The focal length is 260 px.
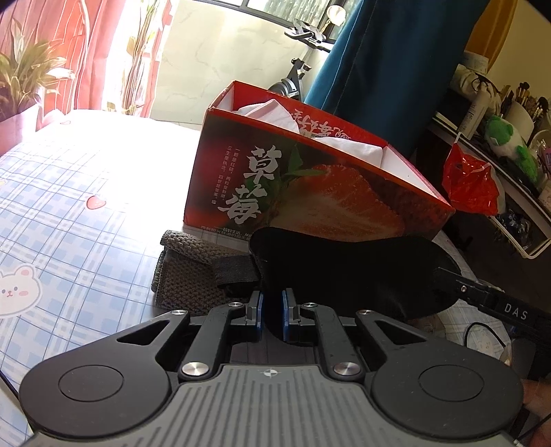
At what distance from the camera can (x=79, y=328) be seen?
0.141 metres

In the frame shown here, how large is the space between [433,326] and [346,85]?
1.596 ft

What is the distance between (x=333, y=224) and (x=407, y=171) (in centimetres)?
19.9

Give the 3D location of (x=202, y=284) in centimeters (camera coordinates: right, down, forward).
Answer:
(-5.3, 4.0, 19.1)

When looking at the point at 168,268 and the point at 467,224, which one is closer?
the point at 168,268

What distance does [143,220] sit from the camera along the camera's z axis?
0.248m

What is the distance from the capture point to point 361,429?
3.9cm

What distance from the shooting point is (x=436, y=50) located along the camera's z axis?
36.9 cm

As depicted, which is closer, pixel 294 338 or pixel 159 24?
pixel 294 338

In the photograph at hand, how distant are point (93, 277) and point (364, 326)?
204 millimetres

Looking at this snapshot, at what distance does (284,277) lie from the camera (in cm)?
16.0

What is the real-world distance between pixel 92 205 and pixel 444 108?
0.836m

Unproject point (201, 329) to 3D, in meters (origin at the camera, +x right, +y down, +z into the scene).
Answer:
(-0.023, 0.032, 0.079)

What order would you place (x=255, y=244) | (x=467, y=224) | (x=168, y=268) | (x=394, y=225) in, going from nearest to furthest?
(x=255, y=244) < (x=168, y=268) < (x=394, y=225) < (x=467, y=224)

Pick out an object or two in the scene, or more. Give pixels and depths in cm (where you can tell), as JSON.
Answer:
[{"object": "cable", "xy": [478, 323]}, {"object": "red strawberry box", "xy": [310, 193], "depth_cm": 24.3}, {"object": "black sleep mask", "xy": [348, 272]}, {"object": "grey knitted cloth", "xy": [189, 275], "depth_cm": 19.1}]

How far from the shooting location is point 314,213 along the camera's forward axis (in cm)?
25.8

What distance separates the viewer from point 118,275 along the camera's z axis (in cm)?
18.9

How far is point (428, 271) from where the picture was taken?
0.214 meters
